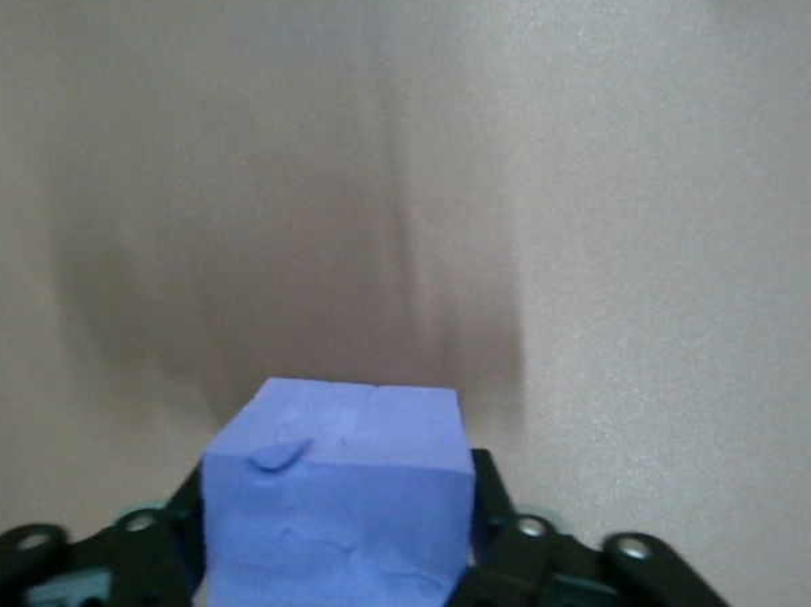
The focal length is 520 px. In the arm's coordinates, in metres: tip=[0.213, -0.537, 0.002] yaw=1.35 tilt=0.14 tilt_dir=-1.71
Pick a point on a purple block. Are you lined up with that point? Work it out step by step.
Purple block: at (339, 486)
Going straight down, the gripper lands at: (356, 473)
Offset right in the picture ≈ 0.009 m (as if seen from straight overhead; perspective puts the point's pixel left of the landing spot)
Offset up in the picture ≈ 0.027 m (as if seen from straight overhead; perspective puts the point's pixel below the landing spot)
Picture right, in the arm's axes = (cos(yaw), sin(yaw)) = (cos(1.35), sin(1.35)) = (0.219, 0.976)
Picture up, in the arm's axes = (-sin(yaw), cos(yaw)) = (-0.976, 0.219)
Move = offset right * picture right + offset up * picture up = 0.009 * (0.219, 0.976) + 0.027 * (-0.976, 0.219) = (-0.024, 0.015) m
Target = tip + move = (0.213, -0.537) + (-0.024, 0.015) = (0.189, -0.522) m
Length of the move = sqrt((-0.024)^2 + 0.015^2) = 0.028 m
Lined up (within 0.02 m)? 0.028 >= 0.02, so no
